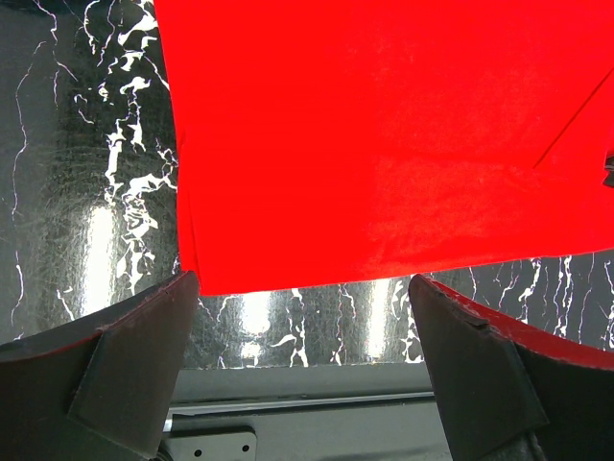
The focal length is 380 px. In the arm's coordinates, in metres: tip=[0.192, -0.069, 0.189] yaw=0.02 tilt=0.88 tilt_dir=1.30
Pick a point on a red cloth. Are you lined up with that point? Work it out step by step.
Red cloth: at (363, 139)
Where the gripper would land if it went straight down: (235, 249)
Error right in the picture ≈ 0.118 m
Error up in the picture ≈ 0.102 m
Picture right, in the arm's axes = (cos(yaw), sin(yaw)) = (cos(0.02), sin(0.02)) = (1.000, 0.020)
Picture up, in the arm's axes = (-sin(yaw), cos(yaw)) = (-0.020, 1.000)
Move = error right × picture right + error up × picture up = 0.118 × (1.000, 0.020) + 0.102 × (-0.020, 1.000) = (0.116, 0.104) m
New position = tip + move = (0.192, -0.069) + (0.116, 0.104) = (0.308, 0.035) m
Distance to move = √(0.116² + 0.104²) = 0.156 m
Lined up (within 0.02 m)? 0.156 ≥ 0.02, so no
